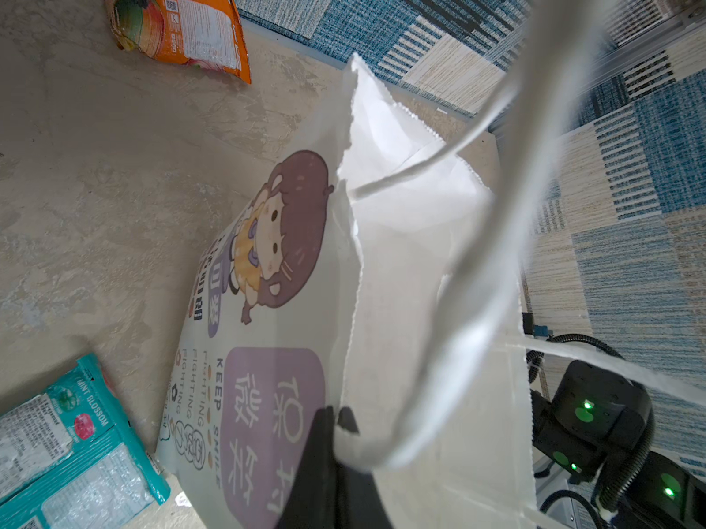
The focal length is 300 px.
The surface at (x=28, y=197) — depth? about 24 cm
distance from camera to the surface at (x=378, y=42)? about 51 cm
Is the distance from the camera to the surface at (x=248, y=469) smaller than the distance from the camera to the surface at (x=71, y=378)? yes
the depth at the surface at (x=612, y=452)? about 33 cm
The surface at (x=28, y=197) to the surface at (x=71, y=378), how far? about 16 cm
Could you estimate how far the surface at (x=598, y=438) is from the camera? about 34 cm
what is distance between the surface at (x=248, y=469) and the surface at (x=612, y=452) about 39 cm
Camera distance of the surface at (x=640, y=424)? about 31 cm
